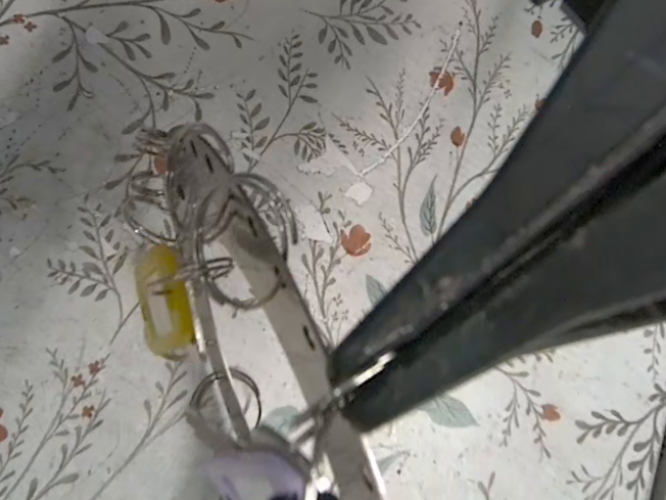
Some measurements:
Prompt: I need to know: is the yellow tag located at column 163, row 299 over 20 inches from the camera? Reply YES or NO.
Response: NO

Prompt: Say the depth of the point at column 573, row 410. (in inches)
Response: about 11.7 inches

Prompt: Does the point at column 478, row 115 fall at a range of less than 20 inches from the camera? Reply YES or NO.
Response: YES

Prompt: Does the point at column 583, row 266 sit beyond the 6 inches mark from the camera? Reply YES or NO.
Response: NO

